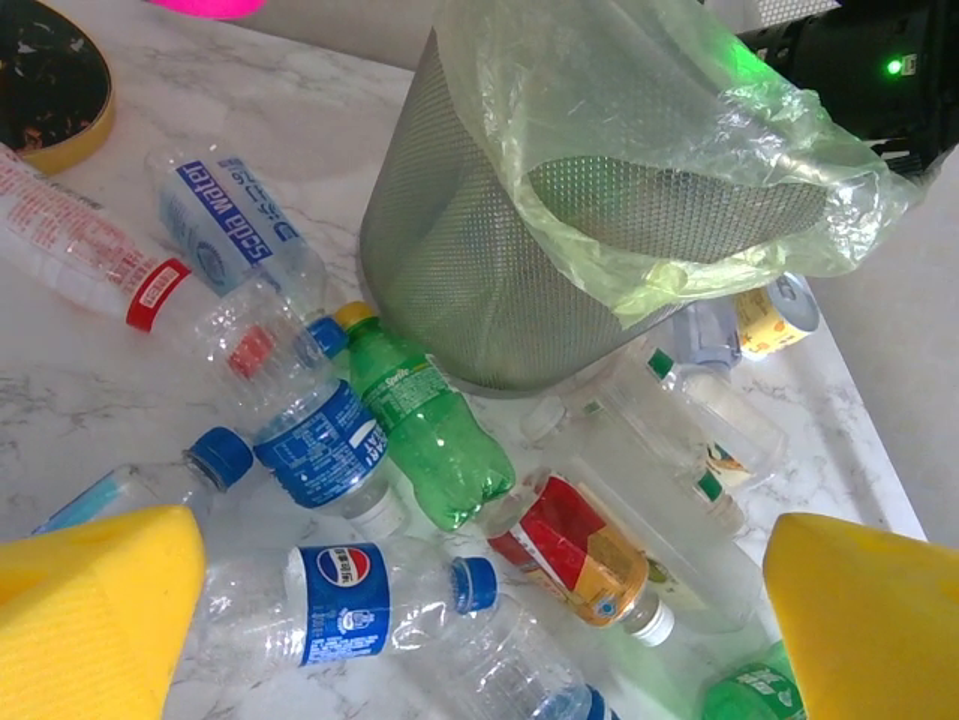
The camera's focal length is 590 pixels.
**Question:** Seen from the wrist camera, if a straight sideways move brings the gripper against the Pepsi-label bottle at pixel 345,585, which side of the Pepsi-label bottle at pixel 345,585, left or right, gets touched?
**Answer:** right

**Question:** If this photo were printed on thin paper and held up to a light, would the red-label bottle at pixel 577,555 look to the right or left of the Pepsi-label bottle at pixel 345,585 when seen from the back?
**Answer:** left

